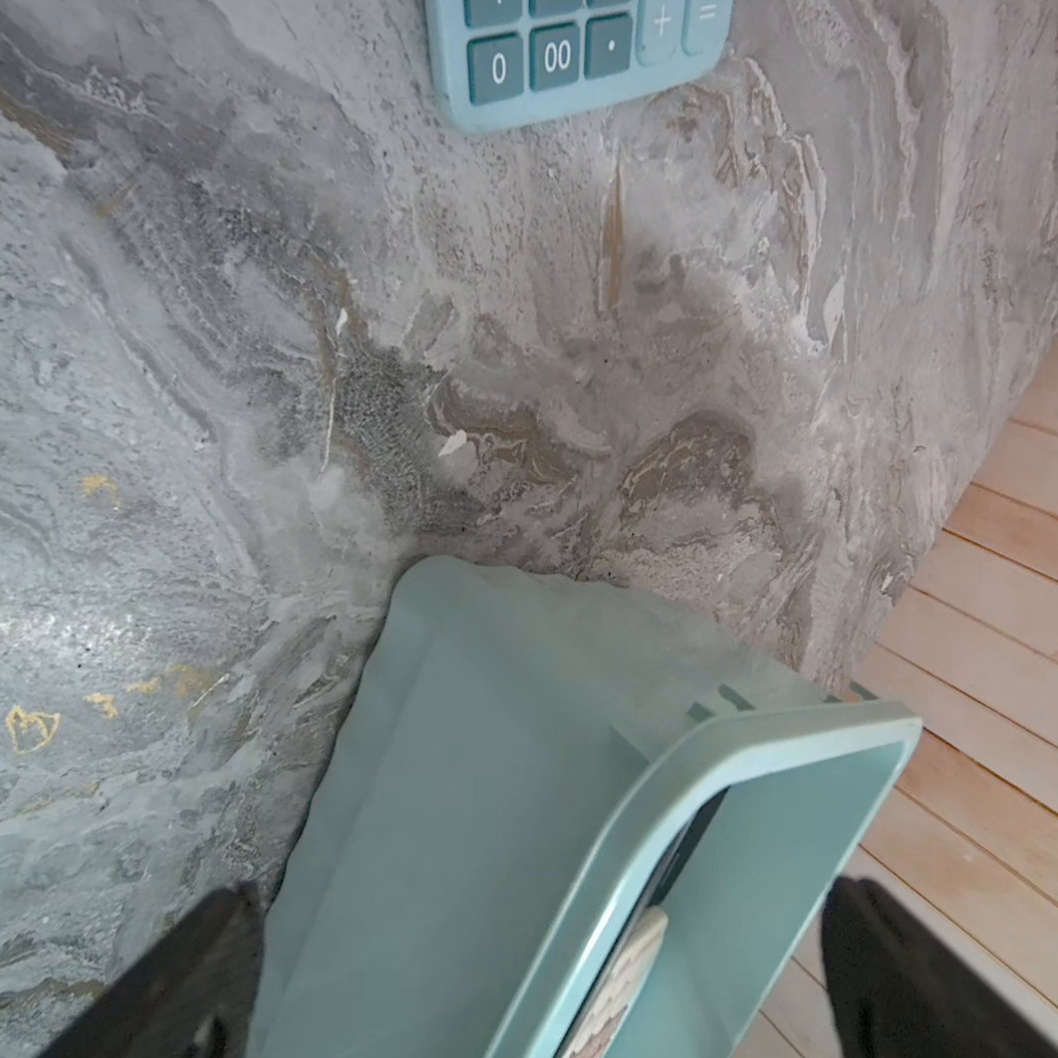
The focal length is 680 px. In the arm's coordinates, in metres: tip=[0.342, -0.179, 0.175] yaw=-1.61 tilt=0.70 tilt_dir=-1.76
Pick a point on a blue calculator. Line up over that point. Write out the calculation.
Blue calculator: pixel (577, 13)
Going straight down, the gripper lands at: (195, 475)
Error right in the image ≈ 0.128 m
Error up in the image ≈ 0.106 m
Image right, in the arm's axes = (cos(yaw), sin(yaw)) = (cos(-1.61), sin(-1.61)) = (-0.039, -0.999)
Image up, in the arm's axes = (-sin(yaw), cos(yaw)) = (0.999, -0.039)
Move = error right · image right + error up · image up = 0.128 · (-0.039, -0.999) + 0.106 · (0.999, -0.039) = (0.101, -0.132) m
Target = tip + move = (0.342, -0.179) + (0.101, -0.132) = (0.443, -0.311) m
Distance to move = √(0.101² + (-0.132)²) = 0.166 m
Lined up before moving (within 0.02 m)? 0.166 ≥ 0.02, so no
